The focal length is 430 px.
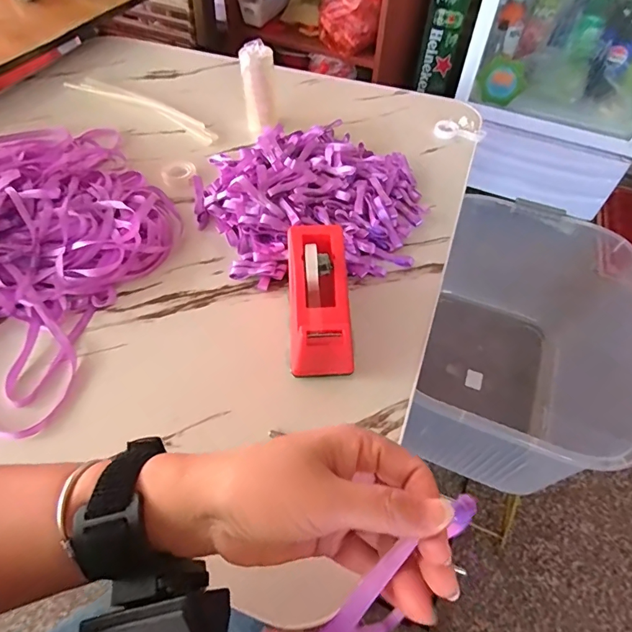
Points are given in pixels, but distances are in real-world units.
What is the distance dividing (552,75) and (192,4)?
4.425 feet

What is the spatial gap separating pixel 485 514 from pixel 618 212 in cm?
144.3

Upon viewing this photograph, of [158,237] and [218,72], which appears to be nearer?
[158,237]

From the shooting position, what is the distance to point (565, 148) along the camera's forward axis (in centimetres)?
147.2

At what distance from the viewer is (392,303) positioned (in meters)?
0.49

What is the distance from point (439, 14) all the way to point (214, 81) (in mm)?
1132

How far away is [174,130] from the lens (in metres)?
0.69

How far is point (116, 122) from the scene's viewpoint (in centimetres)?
69.2

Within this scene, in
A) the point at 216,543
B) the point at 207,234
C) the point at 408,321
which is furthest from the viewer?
the point at 207,234

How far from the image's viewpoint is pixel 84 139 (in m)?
0.67

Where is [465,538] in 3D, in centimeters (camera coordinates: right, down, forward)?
(35.8, 53.4, 102.9)

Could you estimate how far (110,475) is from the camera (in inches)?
8.19

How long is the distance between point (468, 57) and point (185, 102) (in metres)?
1.00

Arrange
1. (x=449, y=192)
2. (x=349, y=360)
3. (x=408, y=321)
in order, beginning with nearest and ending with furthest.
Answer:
1. (x=349, y=360)
2. (x=408, y=321)
3. (x=449, y=192)

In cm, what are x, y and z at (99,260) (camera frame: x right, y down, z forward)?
(-23.8, -6.1, 47.0)

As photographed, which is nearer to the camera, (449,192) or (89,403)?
(89,403)

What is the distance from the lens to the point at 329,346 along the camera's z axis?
15.21 inches

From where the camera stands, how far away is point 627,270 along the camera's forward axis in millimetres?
753

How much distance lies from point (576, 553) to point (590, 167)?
47.54 inches

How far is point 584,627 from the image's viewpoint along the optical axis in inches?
36.19

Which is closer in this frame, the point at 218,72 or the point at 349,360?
the point at 349,360

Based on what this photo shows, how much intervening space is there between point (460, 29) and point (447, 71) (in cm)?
14.4

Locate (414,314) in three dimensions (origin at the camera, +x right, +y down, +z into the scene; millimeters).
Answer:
(110, -2, 477)
